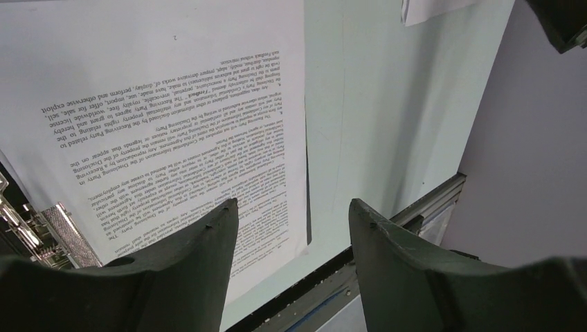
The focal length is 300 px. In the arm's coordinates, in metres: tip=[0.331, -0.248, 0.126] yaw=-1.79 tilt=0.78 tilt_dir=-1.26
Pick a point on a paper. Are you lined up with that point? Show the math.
Paper: pixel (154, 122)
Spot straight below the gripper: (195, 136)
Offset right in the picture ≈ -0.027 m
Offset up in the picture ≈ 0.017 m
Picture right, in the arm's axes = (cos(yaw), sin(yaw)) = (cos(-1.79), sin(-1.79)) = (-0.217, -0.976)
Picture up, in the arm's axes = (-sin(yaw), cos(yaw)) = (0.976, -0.217)
Move = offset right × picture right + offset up × picture up = -0.027 × (-0.217, -0.976) + 0.017 × (0.976, -0.217) = (0.022, 0.023) m
Goal = tip + move = (0.331, -0.248) + (0.022, 0.023) = (0.353, -0.225) m
Length of the move = √(0.022² + 0.023²) = 0.032 m
Lined up (within 0.02 m)? 0.032 ≥ 0.02, so no
